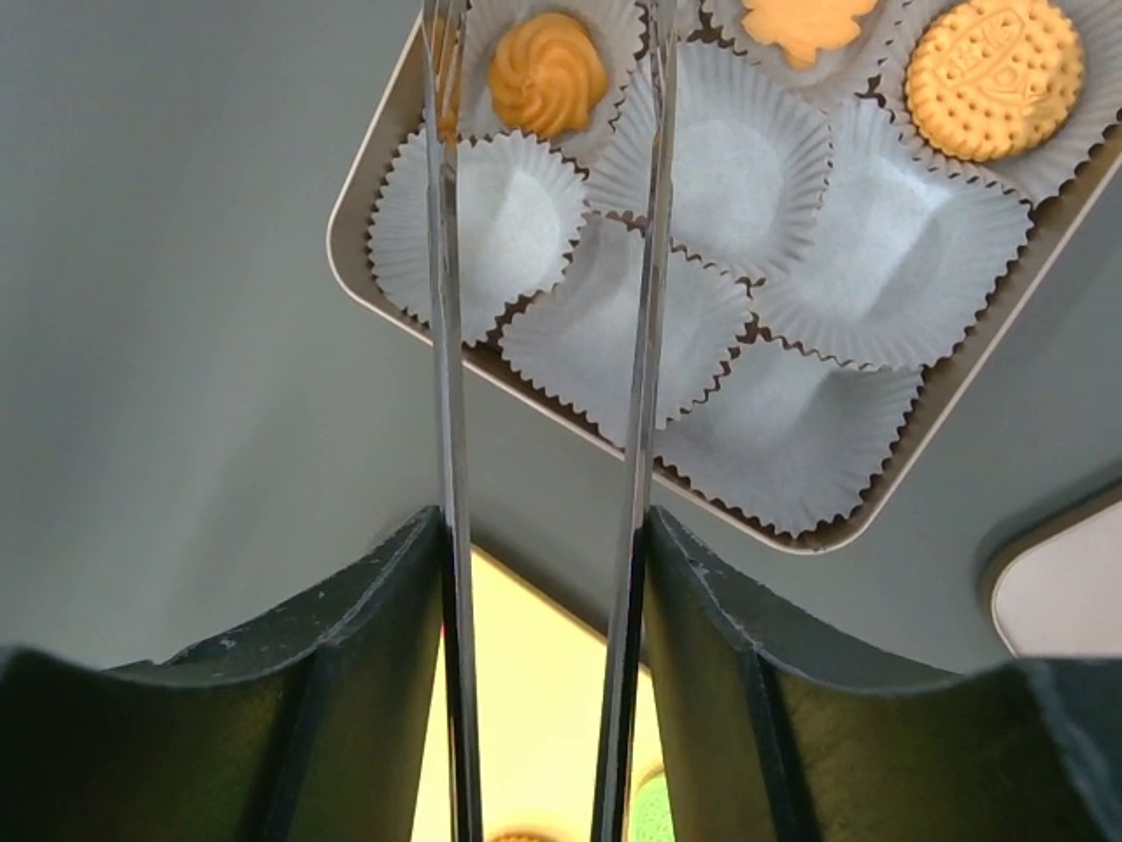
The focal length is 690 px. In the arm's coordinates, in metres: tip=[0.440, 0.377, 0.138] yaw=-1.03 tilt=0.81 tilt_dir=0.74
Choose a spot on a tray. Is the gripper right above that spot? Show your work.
Tray: pixel (1058, 218)
Going straight down, the gripper lands at: (608, 455)
Gap right in the image ≈ 0.132 m
Gap up in the image ≈ 0.077 m
Image right, in the arm's axes = (cos(yaw), sin(yaw)) = (cos(-1.03), sin(-1.03)) = (0.515, -0.857)
Image up, in the arm's axes = (-sin(yaw), cos(yaw)) = (0.857, 0.515)
Move = gap right · image right + gap up · image up = 0.132 · (0.515, -0.857) + 0.077 · (0.857, 0.515) = (0.134, -0.073) m
Goal = tip + move = (0.440, 0.377) + (0.134, -0.073) = (0.574, 0.304) m
Length of the move = √(0.134² + (-0.073)²) = 0.153 m
Lined up (within 0.02 m)? 0.153 ≥ 0.02, so no
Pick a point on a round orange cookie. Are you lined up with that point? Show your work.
Round orange cookie: pixel (994, 71)
Going straight down, the gripper lands at: (608, 455)
Gap right in the image ≈ 0.116 m
Gap up in the image ≈ 0.122 m
Image right, in the arm's axes = (cos(yaw), sin(yaw)) = (cos(-1.03), sin(-1.03)) = (0.515, -0.857)
Image up, in the arm's axes = (-sin(yaw), cos(yaw)) = (0.857, 0.515)
Move = gap right · image right + gap up · image up = 0.116 · (0.515, -0.857) + 0.122 · (0.857, 0.515) = (0.164, -0.037) m
Goal = tip + move = (0.440, 0.377) + (0.164, -0.037) = (0.604, 0.340) m
Length of the move = √(0.164² + (-0.037)²) = 0.168 m
Lined up (within 0.02 m)? 0.168 ≥ 0.02, so no
